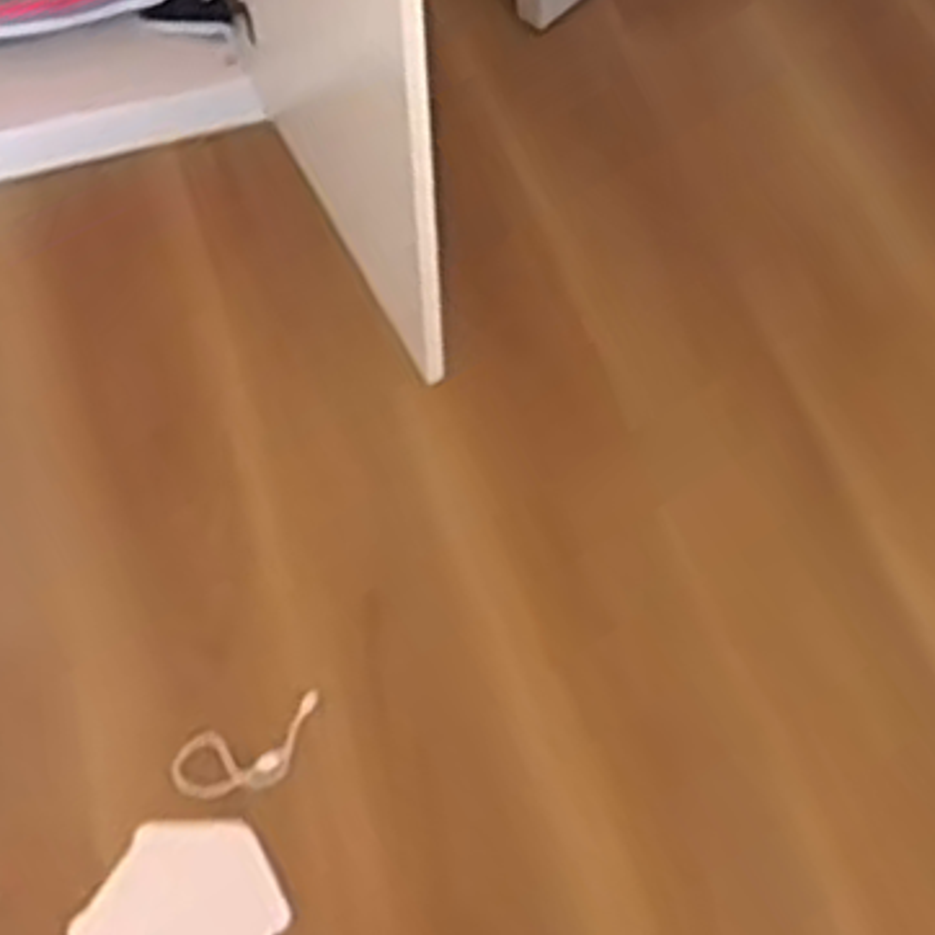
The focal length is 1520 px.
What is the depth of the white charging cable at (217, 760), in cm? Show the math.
Edges: (169, 769), (318, 711)
Actual span ≈ 14.8 cm
Span in the image = √((318 - 169)² + (769 - 711)²) = 160 px
Distance = focal length × actual span / span in the image = 1520 × 14.8 / 160 = 140.6 cm
